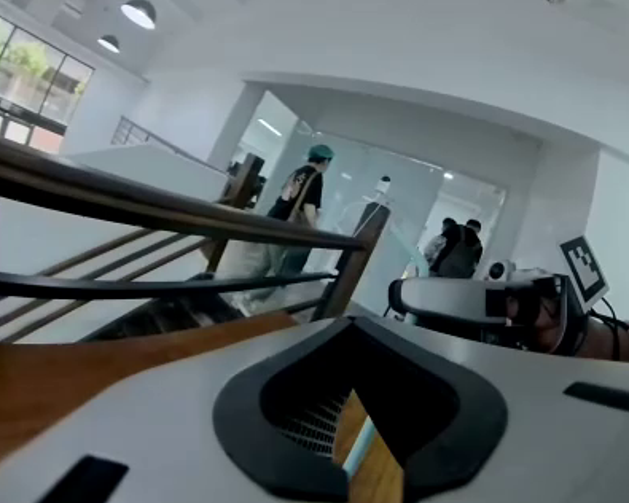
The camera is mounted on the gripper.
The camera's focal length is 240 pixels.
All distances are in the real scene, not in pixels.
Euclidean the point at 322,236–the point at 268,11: 3.36 metres
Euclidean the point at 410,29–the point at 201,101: 3.27 metres
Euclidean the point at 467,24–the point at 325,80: 1.33 metres
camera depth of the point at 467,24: 1.11 metres
